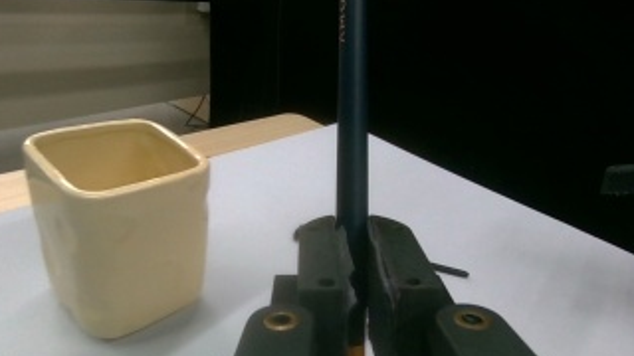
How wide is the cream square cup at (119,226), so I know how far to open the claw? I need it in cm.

about 9.8 centimeters

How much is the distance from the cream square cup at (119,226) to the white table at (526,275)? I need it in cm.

about 36.3 centimeters

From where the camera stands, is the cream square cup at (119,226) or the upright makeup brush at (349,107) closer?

the upright makeup brush

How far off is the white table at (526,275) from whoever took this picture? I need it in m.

about 0.410 meters

